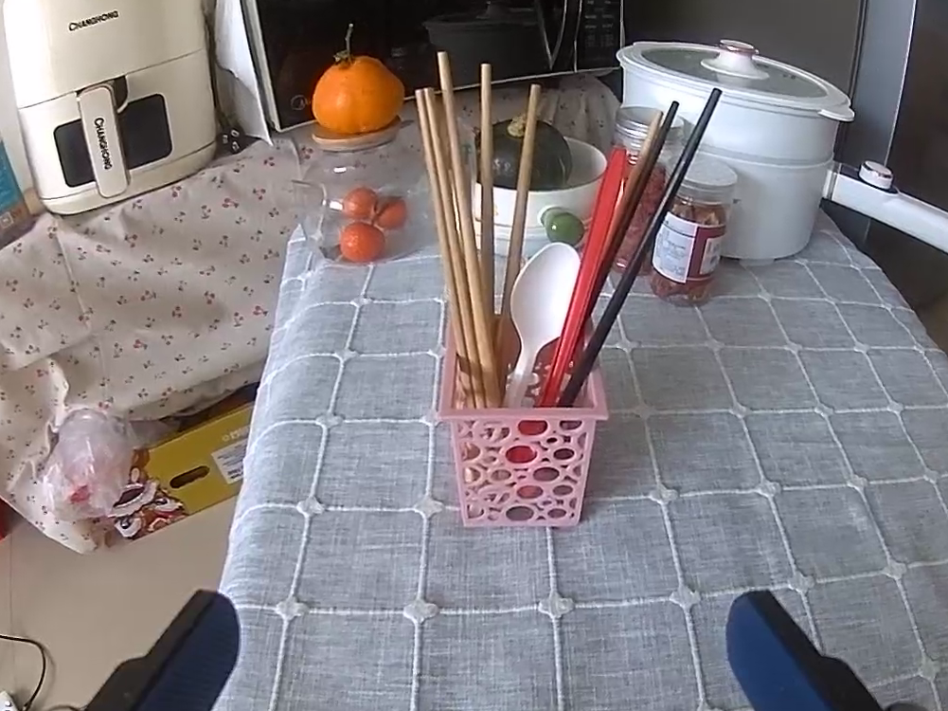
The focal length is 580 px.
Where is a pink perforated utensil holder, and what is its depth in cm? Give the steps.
Pixel: (518, 463)
Endpoints: (451, 436), (590, 456)
Apparent size = √((590 - 451)² + (456 - 436)²) = 140 px
Real size ≈ 6.9 cm
Depth = focal length × real size / apparent size = 580 × 6.9 / 140 = 28.6 cm
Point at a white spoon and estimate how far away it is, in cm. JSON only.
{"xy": [545, 287], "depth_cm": 28.7}
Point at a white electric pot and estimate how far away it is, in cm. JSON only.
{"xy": [777, 120], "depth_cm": 38.6}
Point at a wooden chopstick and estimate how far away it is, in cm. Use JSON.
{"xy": [482, 304], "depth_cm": 27.6}
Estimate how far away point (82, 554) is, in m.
0.677
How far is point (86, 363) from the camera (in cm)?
55.8
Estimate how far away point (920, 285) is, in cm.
87.5
